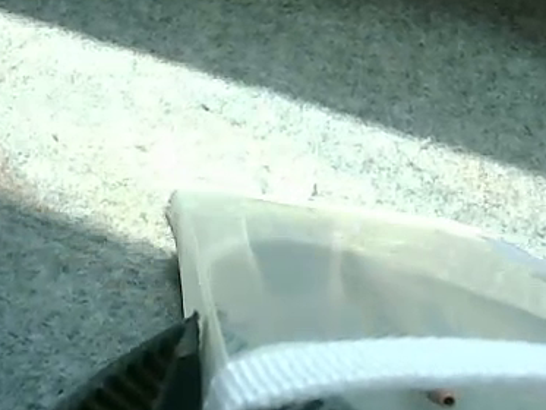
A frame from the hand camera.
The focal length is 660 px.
Input: Could you tell me how far apart pixel x=404, y=122 and pixel x=221, y=155 really are, in cm? Return JSON.
Output: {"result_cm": 9.9}
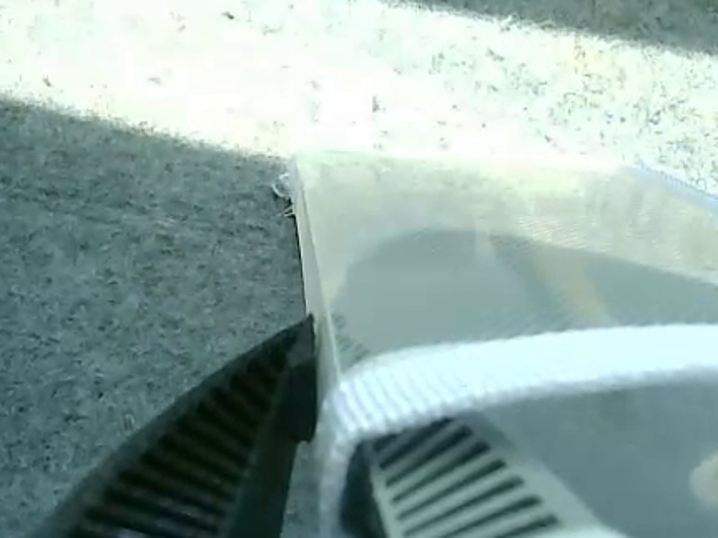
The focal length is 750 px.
Input: Could you tell me how far apart pixel x=77, y=372 and pixel x=143, y=30 really are, in cm? Return JSON.
Output: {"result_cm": 14.0}
